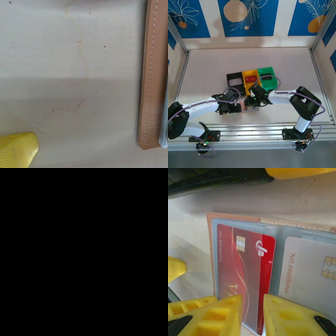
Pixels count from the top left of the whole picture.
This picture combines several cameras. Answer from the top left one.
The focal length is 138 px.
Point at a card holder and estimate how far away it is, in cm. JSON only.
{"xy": [152, 70], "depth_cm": 8.4}
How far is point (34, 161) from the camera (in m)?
0.096
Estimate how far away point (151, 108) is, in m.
0.093
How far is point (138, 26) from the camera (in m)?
0.078
